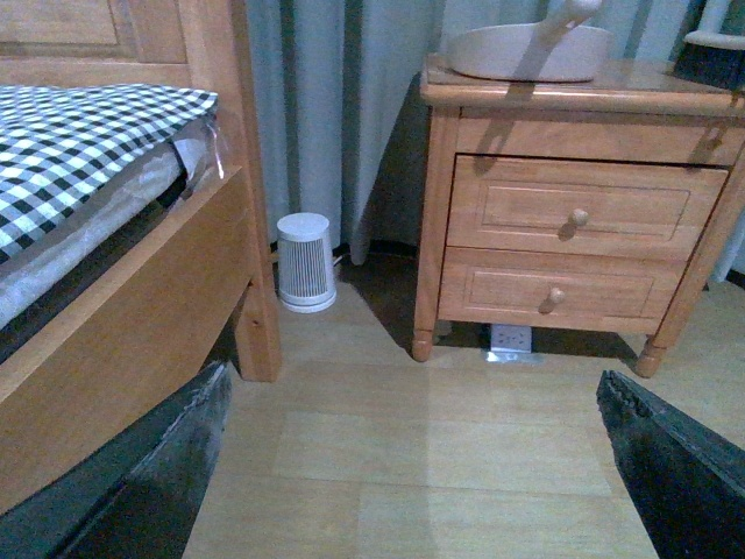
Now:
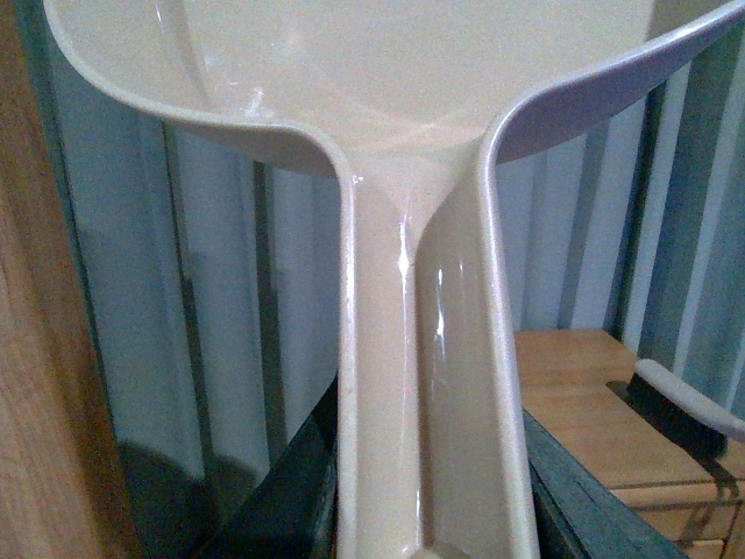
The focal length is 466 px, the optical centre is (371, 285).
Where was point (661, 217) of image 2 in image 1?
out of view
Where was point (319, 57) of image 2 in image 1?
out of view
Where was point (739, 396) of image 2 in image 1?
out of view
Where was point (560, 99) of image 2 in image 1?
moved
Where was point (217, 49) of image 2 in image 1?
out of view
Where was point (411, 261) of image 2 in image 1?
out of view
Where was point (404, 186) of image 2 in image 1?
out of view
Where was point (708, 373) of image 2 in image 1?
out of view
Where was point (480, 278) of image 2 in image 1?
moved
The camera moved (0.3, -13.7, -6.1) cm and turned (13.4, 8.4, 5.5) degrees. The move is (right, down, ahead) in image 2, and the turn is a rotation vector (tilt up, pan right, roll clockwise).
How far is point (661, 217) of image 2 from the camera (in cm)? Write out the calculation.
In image 1: out of view, so can't triangulate
Estimated depth ≈ 81.3 cm
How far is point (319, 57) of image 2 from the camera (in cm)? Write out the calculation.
In image 1: out of view, so can't triangulate
Estimated depth ≈ 17.6 cm
